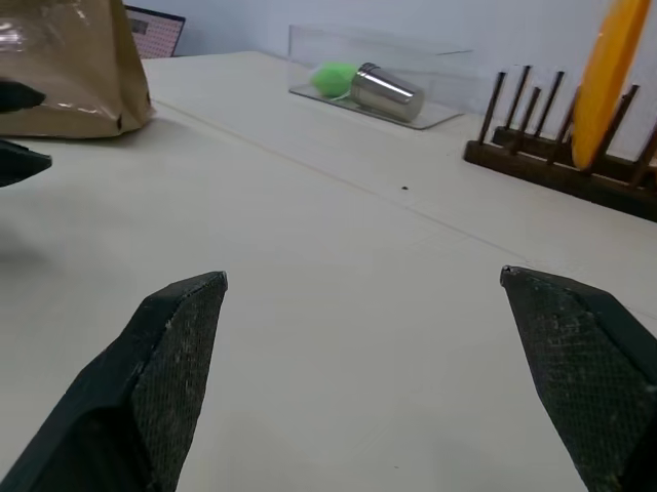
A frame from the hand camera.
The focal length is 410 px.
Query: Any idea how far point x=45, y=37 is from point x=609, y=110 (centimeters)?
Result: Approx. 50.6 centimeters.
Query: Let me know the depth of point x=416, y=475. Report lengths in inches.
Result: Approx. 5.1 inches.
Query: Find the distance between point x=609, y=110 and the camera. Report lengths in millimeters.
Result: Approx. 348 millimeters.
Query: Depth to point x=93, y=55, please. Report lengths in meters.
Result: Approx. 0.363 meters.
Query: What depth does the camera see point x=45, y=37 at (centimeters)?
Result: Approx. 36.3 centimeters.
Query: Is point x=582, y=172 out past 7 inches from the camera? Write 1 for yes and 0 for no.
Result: 1
